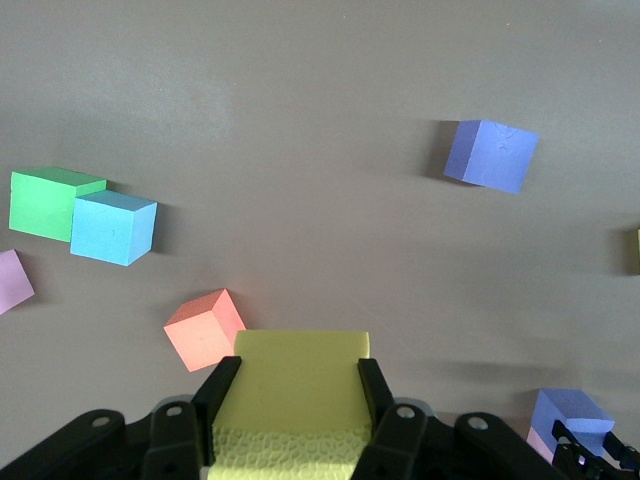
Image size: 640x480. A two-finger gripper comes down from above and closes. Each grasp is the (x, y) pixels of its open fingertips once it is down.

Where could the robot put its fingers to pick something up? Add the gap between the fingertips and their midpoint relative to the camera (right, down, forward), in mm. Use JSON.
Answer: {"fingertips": [[468, 191], [501, 117]], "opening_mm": 80, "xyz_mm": [169, -93, 405]}

